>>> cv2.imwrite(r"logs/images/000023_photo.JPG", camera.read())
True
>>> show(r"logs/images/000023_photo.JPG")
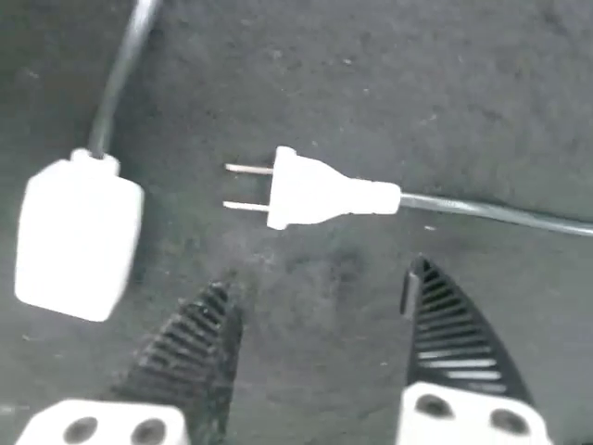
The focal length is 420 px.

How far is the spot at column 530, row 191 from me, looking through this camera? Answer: 139 mm
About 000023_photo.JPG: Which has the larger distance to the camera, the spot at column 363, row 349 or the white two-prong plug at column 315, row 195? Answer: The spot at column 363, row 349
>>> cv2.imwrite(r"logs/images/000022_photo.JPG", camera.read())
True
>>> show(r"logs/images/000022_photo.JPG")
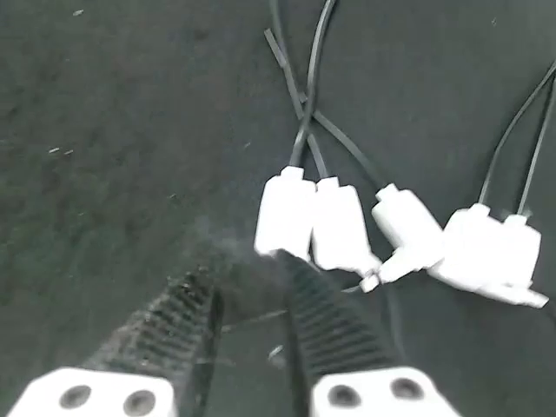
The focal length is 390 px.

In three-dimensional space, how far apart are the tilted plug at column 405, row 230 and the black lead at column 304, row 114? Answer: 98 mm
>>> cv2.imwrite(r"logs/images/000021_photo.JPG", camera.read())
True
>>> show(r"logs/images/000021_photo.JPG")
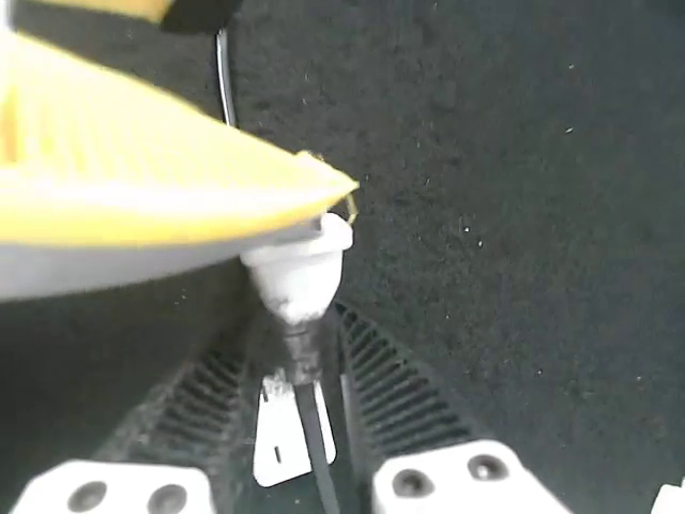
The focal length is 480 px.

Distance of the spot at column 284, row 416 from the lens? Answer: 173 mm
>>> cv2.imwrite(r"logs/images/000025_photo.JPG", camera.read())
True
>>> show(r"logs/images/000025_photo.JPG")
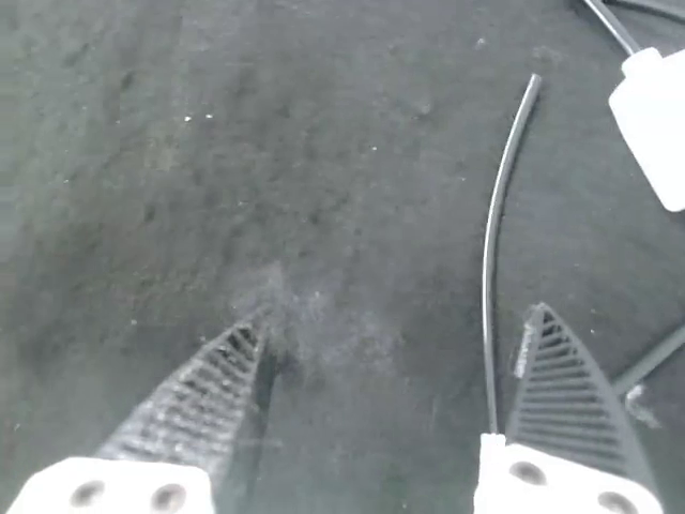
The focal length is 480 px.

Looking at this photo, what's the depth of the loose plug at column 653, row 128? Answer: 171 mm
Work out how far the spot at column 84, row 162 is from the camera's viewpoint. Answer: 194 mm
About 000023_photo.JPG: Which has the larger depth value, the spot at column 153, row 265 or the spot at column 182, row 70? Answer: The spot at column 153, row 265
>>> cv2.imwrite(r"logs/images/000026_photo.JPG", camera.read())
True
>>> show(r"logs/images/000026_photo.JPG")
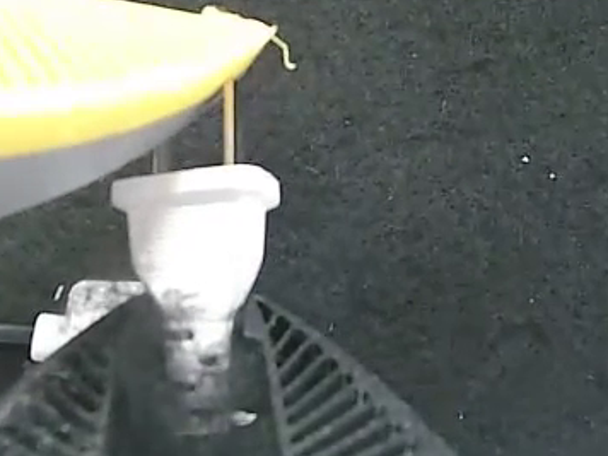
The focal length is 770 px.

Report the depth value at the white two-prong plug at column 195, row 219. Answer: 112 mm
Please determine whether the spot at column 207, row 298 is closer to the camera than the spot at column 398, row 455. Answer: No
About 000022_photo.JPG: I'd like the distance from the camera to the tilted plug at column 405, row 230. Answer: 242 mm
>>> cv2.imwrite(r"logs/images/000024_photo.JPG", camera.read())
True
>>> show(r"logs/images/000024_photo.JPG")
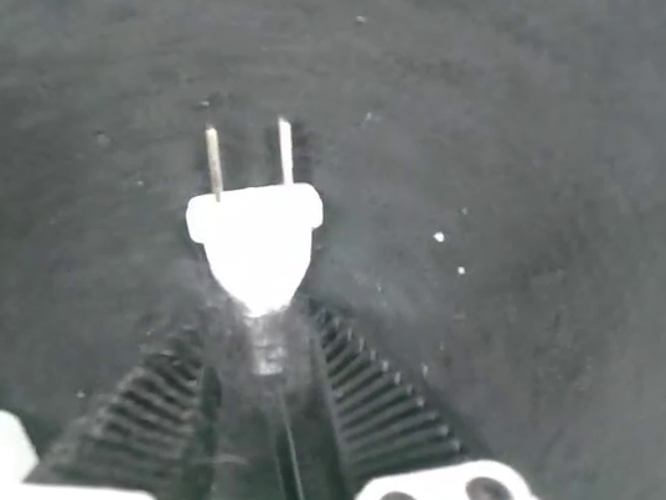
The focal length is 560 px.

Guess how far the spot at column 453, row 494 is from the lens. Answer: 77 mm
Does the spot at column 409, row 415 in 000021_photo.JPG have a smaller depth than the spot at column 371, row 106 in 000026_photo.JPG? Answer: Yes
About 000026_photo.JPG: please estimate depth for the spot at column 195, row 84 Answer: 102 mm
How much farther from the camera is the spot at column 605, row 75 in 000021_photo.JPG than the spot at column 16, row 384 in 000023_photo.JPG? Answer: 85 mm
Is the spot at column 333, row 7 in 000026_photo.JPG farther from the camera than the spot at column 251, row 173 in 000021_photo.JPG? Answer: Yes
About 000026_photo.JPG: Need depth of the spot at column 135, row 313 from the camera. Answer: 119 mm
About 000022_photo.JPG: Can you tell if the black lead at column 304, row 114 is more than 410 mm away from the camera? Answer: No
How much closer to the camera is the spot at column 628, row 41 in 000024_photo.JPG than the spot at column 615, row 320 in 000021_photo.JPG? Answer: 142 mm
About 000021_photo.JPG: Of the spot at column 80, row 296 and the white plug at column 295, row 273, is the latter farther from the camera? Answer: No
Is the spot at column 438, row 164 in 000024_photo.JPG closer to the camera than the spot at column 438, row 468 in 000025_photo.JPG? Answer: Yes
